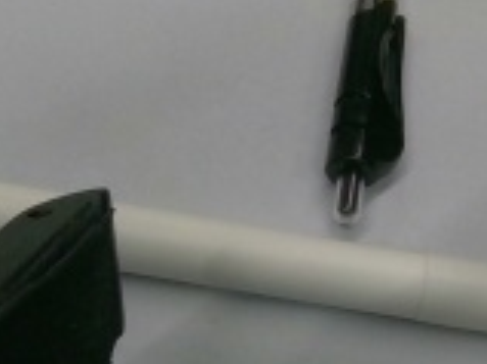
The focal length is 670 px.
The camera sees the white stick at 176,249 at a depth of 13 cm.
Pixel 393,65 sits 15 cm from the camera.
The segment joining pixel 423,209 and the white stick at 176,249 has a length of 5 cm.
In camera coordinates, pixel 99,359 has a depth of 9 cm.
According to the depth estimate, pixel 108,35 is 17 cm from the camera.
